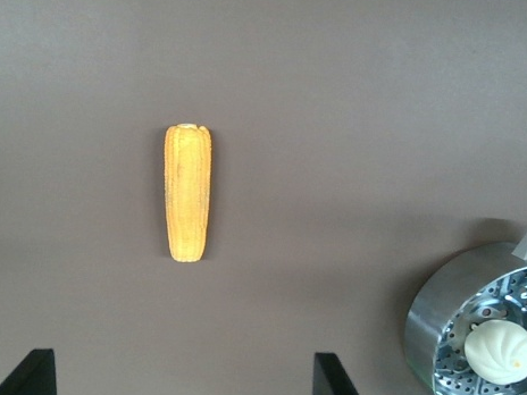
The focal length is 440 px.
Query: Should the corn go down or up in the frame in order to reach the perforated steel steamer pot at pixel 524,283? Answer in JSON.
Result: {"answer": "down"}
Query: Is the corn sitting left or right of the perforated steel steamer pot at pixel 524,283 in the photo? Answer in JSON.
Result: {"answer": "left"}
Query: Is the corn wider than what fits between fingers that open to 0.064 m? Answer in JSON.
Result: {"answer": false}
